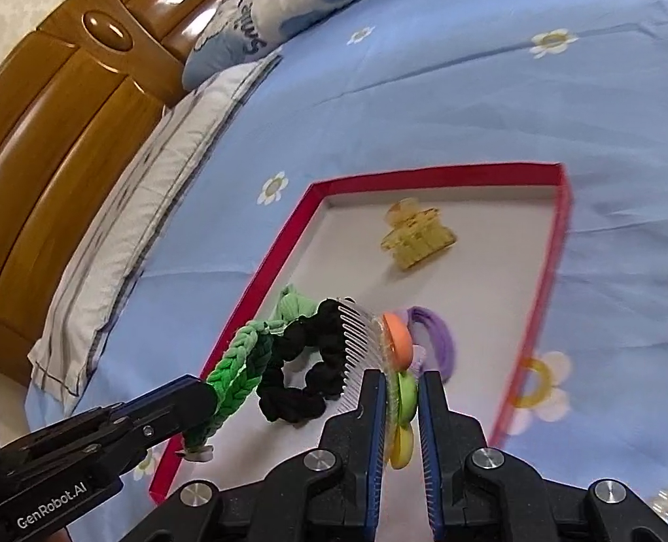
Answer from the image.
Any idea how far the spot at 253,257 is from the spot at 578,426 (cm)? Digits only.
30.9
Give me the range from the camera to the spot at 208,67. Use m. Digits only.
0.851
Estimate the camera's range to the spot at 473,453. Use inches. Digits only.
3.0
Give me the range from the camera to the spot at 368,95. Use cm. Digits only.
41.4
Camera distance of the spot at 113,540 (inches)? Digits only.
11.3
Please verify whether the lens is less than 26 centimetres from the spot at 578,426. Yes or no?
Yes
